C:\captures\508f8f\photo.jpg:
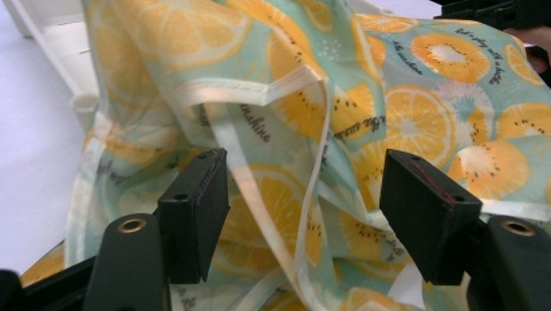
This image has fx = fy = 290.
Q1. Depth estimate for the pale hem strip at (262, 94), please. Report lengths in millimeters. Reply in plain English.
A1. Roughly 105 millimetres.

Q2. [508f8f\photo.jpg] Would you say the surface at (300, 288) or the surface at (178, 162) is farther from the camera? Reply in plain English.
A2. That's the surface at (178, 162).

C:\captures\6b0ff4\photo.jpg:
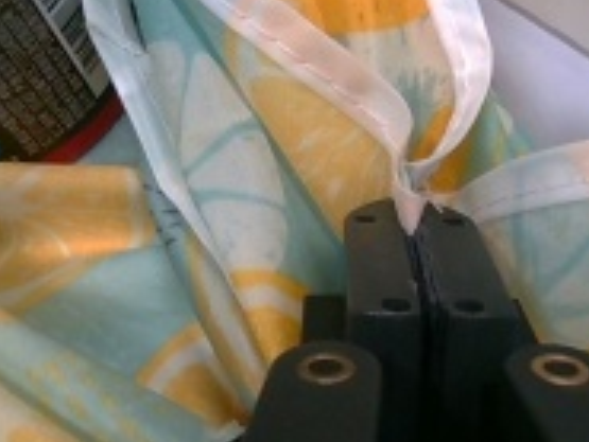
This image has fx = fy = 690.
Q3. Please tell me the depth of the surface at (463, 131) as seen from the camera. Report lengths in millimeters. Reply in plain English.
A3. The camera is 99 millimetres from the surface at (463, 131).

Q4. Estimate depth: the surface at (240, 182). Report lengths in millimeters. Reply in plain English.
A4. 99 millimetres or so.

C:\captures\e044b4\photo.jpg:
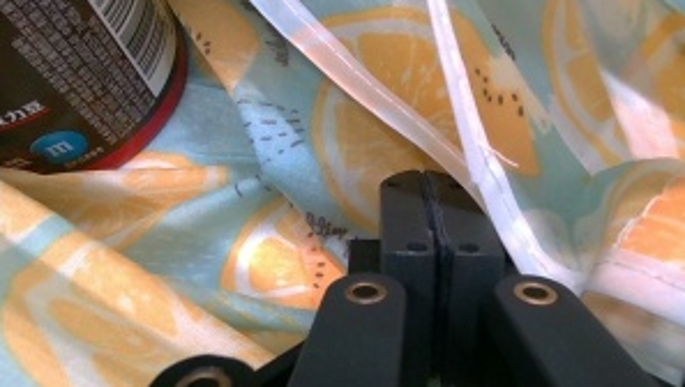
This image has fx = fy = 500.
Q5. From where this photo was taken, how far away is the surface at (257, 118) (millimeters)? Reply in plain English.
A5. It's about 101 millimetres away.

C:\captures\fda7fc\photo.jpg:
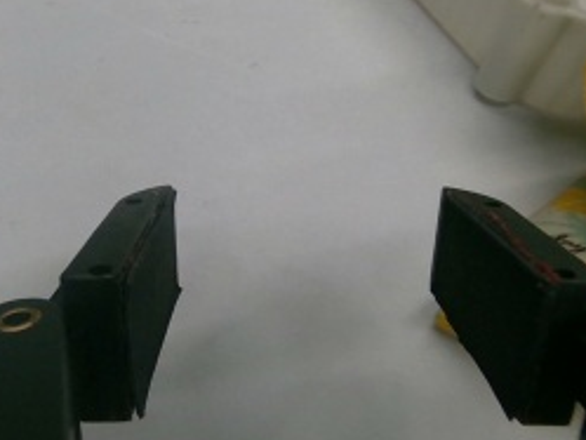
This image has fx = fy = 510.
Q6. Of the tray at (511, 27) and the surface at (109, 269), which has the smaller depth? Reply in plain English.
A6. The surface at (109, 269) is closer to the camera.

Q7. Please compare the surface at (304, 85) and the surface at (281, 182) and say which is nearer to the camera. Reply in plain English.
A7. That's the surface at (281, 182).

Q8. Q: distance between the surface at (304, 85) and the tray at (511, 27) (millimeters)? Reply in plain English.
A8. ~66 millimetres

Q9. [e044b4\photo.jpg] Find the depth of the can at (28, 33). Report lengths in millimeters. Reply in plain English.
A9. 88 millimetres.

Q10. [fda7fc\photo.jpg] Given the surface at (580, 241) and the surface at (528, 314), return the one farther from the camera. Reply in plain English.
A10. the surface at (580, 241)

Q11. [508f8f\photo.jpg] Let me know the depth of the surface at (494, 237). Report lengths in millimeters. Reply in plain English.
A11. The camera is 60 millimetres from the surface at (494, 237).

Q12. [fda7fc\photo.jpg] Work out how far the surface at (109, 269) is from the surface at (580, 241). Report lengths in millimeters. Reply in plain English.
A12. Roughly 113 millimetres.

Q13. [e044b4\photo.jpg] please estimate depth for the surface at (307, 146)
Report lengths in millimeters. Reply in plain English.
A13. I'd estimate 99 millimetres.

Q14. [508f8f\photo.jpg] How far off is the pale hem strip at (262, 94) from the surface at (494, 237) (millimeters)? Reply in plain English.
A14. Somewhere around 78 millimetres.

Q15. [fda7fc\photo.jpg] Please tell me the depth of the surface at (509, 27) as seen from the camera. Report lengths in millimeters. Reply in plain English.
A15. 160 millimetres or so.

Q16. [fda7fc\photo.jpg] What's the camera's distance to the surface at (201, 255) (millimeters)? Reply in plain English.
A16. About 131 millimetres.

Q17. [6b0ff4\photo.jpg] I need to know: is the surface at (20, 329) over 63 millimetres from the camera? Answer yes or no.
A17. yes

